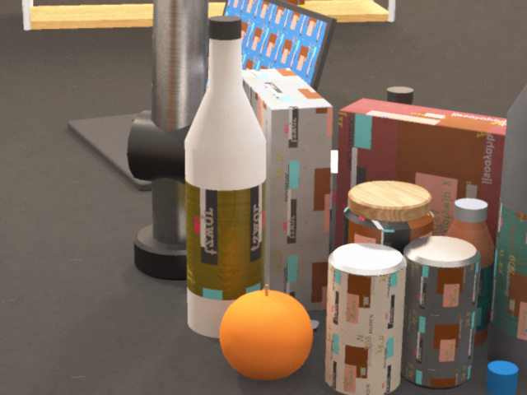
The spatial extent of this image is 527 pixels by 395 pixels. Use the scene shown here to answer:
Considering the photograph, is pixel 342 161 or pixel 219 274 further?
pixel 342 161

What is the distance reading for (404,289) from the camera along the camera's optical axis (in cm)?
95.1

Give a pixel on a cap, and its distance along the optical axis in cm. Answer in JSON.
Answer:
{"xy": [501, 378], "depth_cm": 96.3}

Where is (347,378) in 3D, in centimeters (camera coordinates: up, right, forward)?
(-15.5, 7.2, 95.6)

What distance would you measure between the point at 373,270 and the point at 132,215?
1.752 ft

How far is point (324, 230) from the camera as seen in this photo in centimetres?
110.4

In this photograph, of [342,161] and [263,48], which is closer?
[342,161]

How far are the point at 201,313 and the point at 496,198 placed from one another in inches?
11.91

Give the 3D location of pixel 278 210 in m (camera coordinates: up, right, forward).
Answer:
(-0.012, 0.015, 1.085)

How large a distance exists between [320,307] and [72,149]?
2.131 ft

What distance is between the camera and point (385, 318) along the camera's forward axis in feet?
3.072

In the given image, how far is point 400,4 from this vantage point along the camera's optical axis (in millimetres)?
2882

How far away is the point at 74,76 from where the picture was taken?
2097 mm

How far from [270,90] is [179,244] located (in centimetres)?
20.5

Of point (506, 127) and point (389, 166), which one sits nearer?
point (506, 127)

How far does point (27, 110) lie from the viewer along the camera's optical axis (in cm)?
185.8

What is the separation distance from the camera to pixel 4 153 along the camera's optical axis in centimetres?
163.1

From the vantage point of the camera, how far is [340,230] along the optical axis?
1162 millimetres
